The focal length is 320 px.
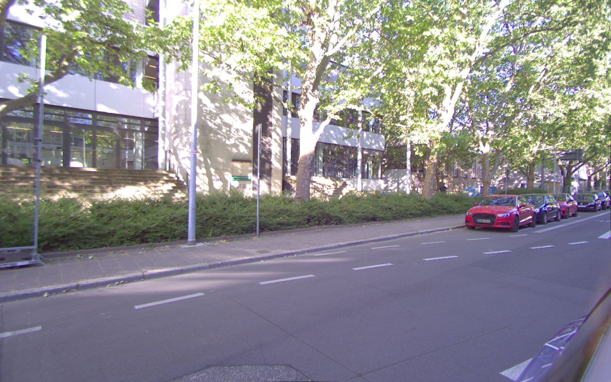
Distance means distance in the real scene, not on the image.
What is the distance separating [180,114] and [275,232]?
10.1m

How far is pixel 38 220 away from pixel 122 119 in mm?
18592

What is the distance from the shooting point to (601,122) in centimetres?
2884

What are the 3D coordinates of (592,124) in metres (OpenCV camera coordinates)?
(30.08, -6.21, 32.63)

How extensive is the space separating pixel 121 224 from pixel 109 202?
3.40ft

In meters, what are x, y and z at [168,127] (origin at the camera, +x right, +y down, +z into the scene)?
(-7.22, -3.15, 17.17)

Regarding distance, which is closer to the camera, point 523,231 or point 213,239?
point 213,239

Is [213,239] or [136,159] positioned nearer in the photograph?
[213,239]

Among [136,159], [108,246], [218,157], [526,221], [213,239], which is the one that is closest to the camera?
[108,246]

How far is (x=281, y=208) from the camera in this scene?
10688mm

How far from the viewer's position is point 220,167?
17.3 m

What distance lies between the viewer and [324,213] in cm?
1130

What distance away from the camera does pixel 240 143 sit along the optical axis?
59.2 ft

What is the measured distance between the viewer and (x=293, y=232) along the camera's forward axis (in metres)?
10.1

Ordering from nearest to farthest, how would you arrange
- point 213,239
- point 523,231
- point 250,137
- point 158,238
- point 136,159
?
point 158,238
point 213,239
point 523,231
point 250,137
point 136,159

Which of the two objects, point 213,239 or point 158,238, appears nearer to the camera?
point 158,238

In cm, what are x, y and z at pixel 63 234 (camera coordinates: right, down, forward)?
(-491, 93, 652)

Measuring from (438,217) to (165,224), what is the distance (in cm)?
1301

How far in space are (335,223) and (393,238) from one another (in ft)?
7.48

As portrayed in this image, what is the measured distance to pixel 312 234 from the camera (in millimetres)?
9942

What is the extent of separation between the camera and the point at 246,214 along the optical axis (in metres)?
9.61

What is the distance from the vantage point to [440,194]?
20866 millimetres

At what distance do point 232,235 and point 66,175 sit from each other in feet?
29.4
